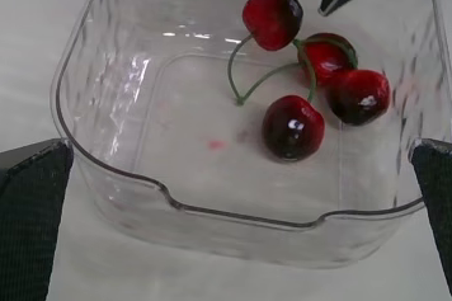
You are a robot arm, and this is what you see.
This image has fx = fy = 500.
Keeping the bowl @ (x=177, y=168) where it is, which way must the cherry @ (x=292, y=130) be moved to reach it, right or left? Left
Given the location of the bowl @ (x=177, y=168), what camera-frame translation (left/right, up/down, forward/back) would bring the green stem @ (x=299, y=45) to it? [centimeters] Roughly is fine. 7 cm to the left, 7 cm down, 3 cm back
Assuming the cherry @ (x=292, y=130) stays put, should the green stem @ (x=299, y=45) be carried down or up in the picture to reach it? Down
